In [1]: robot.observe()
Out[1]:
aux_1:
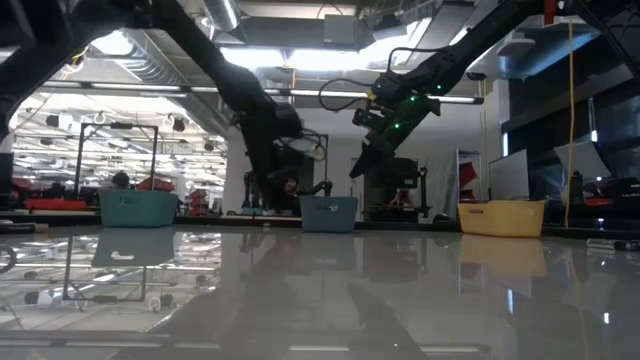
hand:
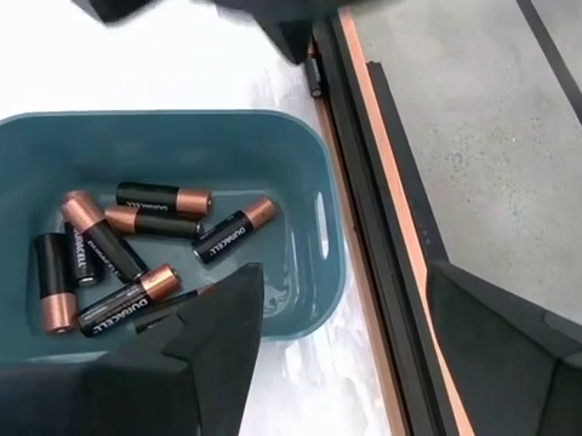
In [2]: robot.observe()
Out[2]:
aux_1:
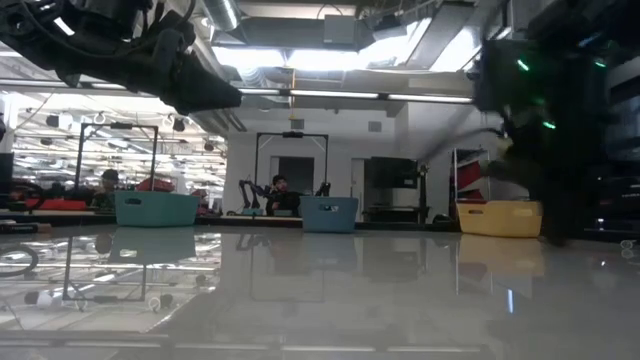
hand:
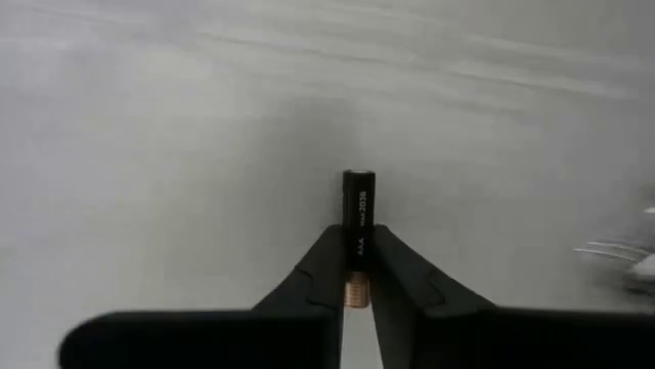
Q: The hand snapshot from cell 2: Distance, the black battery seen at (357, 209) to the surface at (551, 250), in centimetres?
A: approx. 7.9 centimeters
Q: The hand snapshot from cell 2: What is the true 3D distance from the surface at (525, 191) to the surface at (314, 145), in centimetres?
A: approx. 7.8 centimeters
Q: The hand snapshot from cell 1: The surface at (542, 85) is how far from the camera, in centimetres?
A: approx. 143.9 centimeters
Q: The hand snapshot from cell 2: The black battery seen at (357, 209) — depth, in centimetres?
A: approx. 10.3 centimeters
